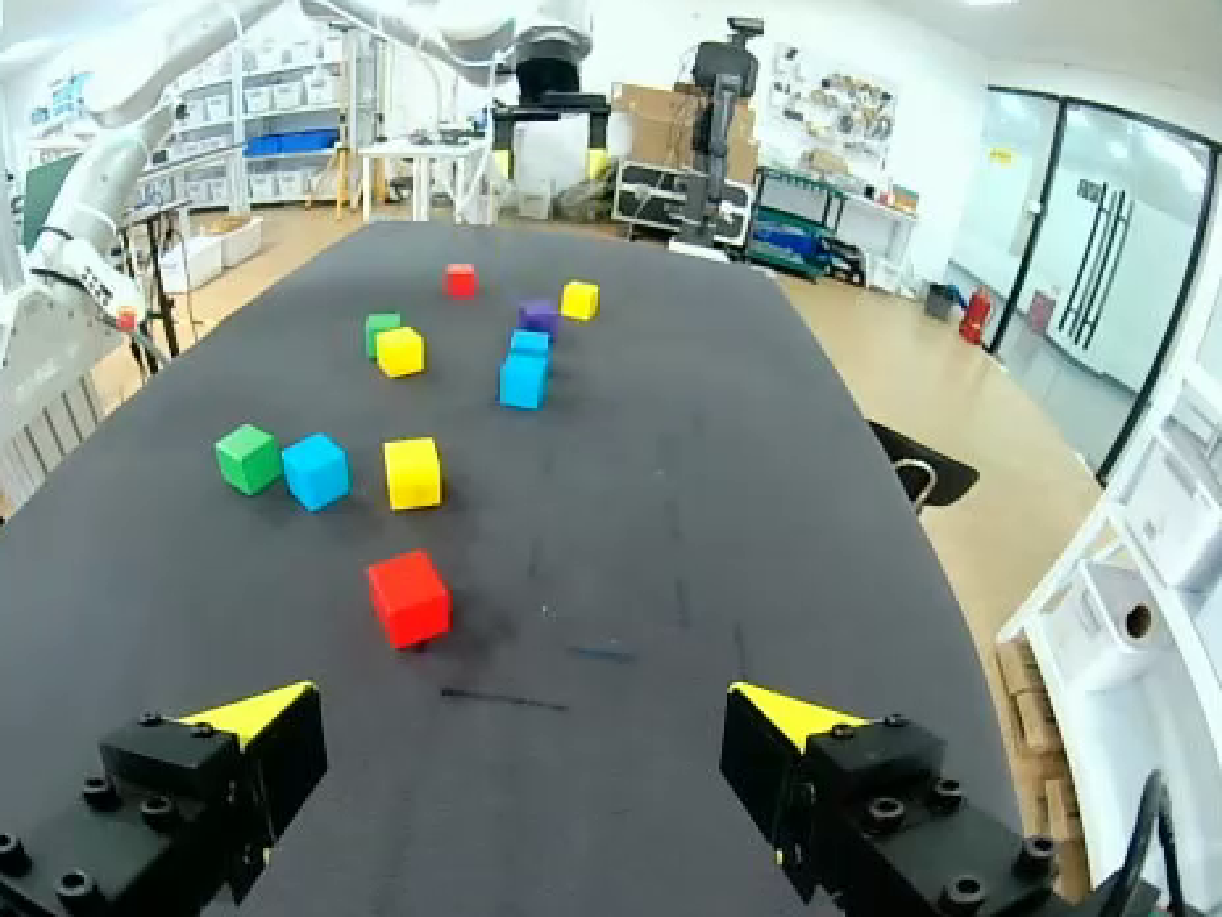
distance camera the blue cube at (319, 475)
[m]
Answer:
0.309 m
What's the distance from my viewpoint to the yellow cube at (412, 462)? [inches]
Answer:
12.5 in
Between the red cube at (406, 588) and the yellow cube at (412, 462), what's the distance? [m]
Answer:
0.094 m
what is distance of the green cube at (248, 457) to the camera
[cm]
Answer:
30.9 cm
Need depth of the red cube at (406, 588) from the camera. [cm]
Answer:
24.7 cm
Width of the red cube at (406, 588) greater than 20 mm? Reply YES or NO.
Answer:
YES
